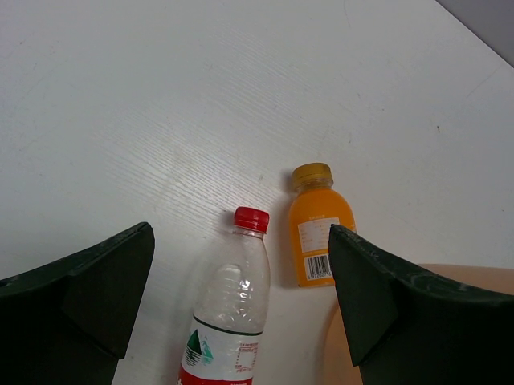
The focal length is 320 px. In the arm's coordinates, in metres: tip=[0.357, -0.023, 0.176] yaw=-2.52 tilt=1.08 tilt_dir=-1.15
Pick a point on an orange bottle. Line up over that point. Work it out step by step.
Orange bottle: at (318, 208)
Where the gripper would land: (188, 237)
Offset right in the picture ≈ 0.107 m
Offset up in the picture ≈ 0.027 m
Picture right, in the arm's axes = (cos(yaw), sin(yaw)) = (cos(-2.52), sin(-2.52)) = (-0.813, -0.582)
Picture up, in the arm's axes = (-sin(yaw), cos(yaw)) = (0.582, -0.813)
Move = offset right × picture right + offset up × picture up = 0.107 × (-0.813, -0.582) + 0.027 × (0.582, -0.813) = (-0.071, -0.084) m
Goal = tip + move = (0.357, -0.023) + (-0.071, -0.084) = (0.286, -0.107) m
Distance to move = √((-0.071)² + (-0.084)²) = 0.110 m
Lined up before the move (within 0.02 m)? 0.110 ≥ 0.02, so no
